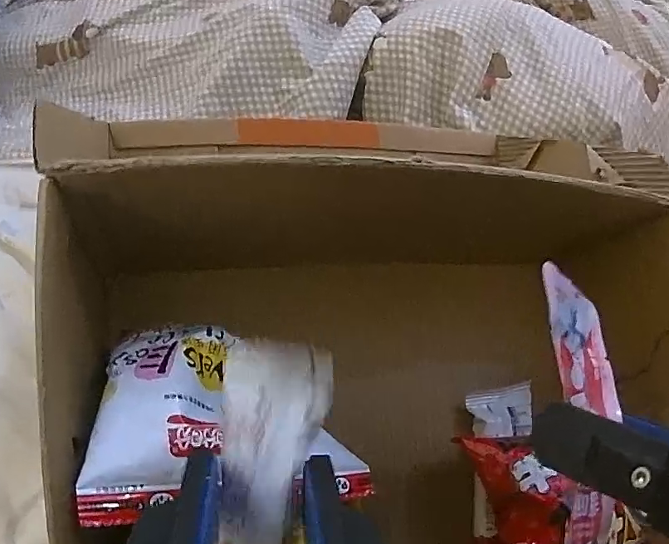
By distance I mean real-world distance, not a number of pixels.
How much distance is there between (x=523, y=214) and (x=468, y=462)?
0.127 m

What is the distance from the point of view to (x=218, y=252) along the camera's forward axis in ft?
0.732

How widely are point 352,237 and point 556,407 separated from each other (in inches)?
4.89

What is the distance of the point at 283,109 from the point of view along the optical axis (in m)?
0.417

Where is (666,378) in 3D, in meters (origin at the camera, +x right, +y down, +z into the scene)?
(0.176, 0.048, 0.223)

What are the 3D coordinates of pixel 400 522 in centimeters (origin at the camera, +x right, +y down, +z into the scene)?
(3.6, 12.0, 22.8)

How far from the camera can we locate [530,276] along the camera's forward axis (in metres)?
0.297

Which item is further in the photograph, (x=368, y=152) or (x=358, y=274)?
(x=368, y=152)

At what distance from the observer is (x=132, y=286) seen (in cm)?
22.9

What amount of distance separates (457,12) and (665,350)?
1.094 ft

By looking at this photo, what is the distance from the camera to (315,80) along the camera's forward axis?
16.19 inches

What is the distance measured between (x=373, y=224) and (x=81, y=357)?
128 millimetres

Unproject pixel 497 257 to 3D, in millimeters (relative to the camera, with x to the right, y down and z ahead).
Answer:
(93, -10, 282)

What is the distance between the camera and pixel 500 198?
0.202m

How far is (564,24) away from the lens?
0.431 metres

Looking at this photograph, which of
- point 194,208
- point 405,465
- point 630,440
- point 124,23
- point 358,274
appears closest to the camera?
point 630,440

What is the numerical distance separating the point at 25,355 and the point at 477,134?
0.352 meters

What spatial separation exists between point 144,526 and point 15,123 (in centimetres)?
46.5

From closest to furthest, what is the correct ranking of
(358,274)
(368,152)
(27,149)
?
(358,274)
(368,152)
(27,149)

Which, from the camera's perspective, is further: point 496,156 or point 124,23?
point 124,23

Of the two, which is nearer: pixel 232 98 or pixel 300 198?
pixel 300 198

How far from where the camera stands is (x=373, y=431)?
24.0 cm

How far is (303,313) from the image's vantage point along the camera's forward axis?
250 mm
